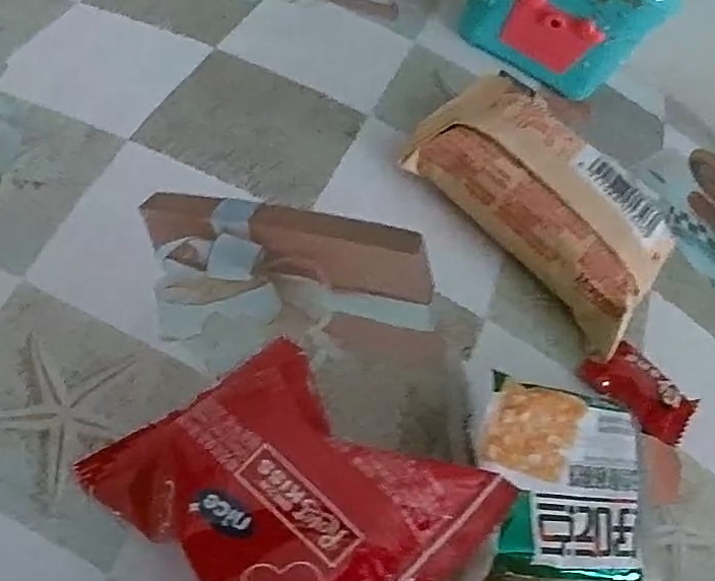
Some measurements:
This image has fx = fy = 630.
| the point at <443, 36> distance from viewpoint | 279 mm |
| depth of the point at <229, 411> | 127 mm |
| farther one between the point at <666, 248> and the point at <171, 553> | the point at <666, 248> |
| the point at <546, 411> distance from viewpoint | 165 mm |
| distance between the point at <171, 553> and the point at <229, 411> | 49 mm |
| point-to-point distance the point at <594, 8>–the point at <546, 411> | 177 mm |
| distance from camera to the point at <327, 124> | 227 mm |
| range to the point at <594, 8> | 234 mm |
